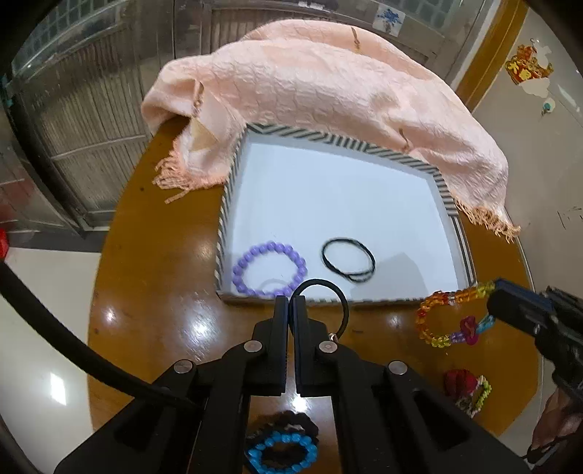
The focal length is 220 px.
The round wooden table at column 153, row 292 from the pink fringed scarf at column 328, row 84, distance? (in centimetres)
33.4 centimetres
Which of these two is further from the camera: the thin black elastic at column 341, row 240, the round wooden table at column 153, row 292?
The thin black elastic
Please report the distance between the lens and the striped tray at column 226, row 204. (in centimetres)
21.4 centimetres
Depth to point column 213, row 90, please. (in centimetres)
25.0 centimetres
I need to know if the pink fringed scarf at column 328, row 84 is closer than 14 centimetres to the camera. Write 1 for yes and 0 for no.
0
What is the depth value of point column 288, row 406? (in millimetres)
171 millimetres
